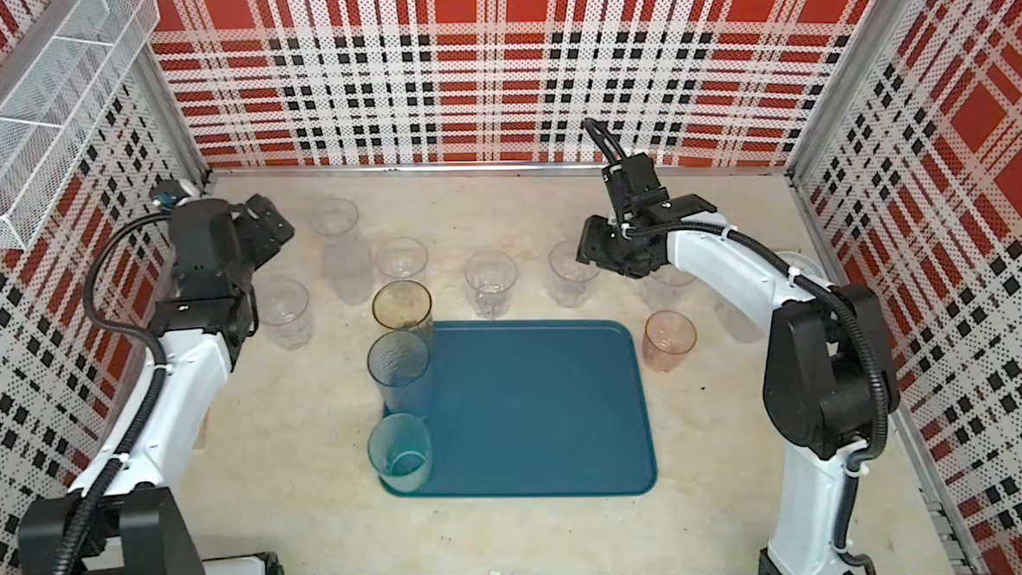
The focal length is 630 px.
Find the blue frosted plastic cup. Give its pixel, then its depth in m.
(399, 360), 0.893 m
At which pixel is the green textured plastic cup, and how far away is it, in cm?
(400, 449), 87.1 cm
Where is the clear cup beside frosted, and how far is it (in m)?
(396, 257), 1.069 m
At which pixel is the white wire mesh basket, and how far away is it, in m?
(2, 192), 0.694 m
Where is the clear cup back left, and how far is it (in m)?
(334, 218), 1.120 m
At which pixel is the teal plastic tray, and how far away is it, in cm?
(567, 412), 91.6 cm
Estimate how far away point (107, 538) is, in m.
0.44
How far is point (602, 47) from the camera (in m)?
1.08
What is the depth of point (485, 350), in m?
0.96
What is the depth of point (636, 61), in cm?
110.7
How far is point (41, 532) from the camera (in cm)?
40.4
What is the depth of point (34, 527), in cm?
40.6
